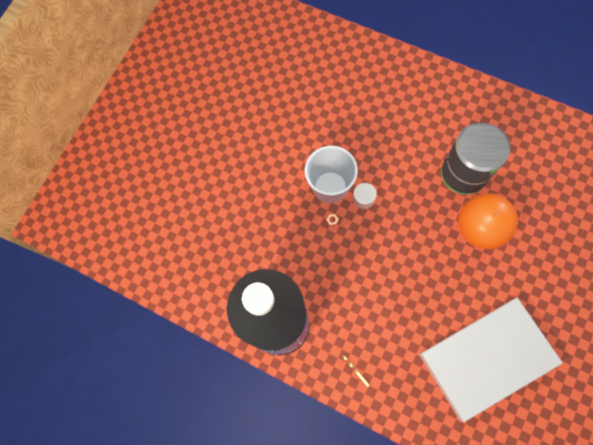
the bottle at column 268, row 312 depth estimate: 55.7 cm
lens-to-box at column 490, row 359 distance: 79.5 cm
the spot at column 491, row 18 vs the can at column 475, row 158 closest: The can at column 475, row 158
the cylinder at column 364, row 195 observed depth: 86.8 cm
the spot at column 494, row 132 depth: 79.4 cm
